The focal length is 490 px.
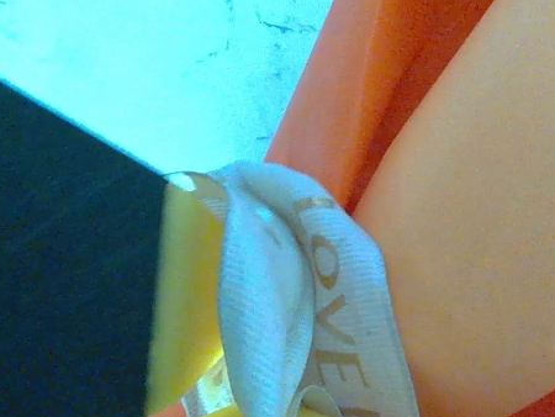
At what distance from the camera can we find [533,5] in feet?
0.275

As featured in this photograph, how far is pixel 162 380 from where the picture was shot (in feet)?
0.227

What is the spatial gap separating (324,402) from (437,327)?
25 mm

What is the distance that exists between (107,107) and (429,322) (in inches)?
6.78

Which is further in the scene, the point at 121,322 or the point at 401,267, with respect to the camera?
the point at 401,267

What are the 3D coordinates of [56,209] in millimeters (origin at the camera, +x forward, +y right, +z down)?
(61, -28, 0)

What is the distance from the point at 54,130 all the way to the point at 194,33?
0.144m

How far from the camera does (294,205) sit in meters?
0.093

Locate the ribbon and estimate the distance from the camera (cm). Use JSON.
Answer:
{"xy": [333, 322], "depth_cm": 9.1}

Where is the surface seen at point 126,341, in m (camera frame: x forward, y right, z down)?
(0.066, -0.021, 0.018)

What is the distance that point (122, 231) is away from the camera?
2.61 inches

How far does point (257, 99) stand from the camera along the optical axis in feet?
0.577

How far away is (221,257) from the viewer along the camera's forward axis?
0.251 ft

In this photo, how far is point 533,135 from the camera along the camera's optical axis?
0.270ft

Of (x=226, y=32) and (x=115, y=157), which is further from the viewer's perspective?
(x=226, y=32)

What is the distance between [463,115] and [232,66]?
112mm

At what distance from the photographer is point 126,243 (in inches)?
2.62

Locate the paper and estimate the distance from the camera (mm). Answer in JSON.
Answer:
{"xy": [514, 188], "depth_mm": 84}

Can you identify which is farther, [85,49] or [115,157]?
[85,49]
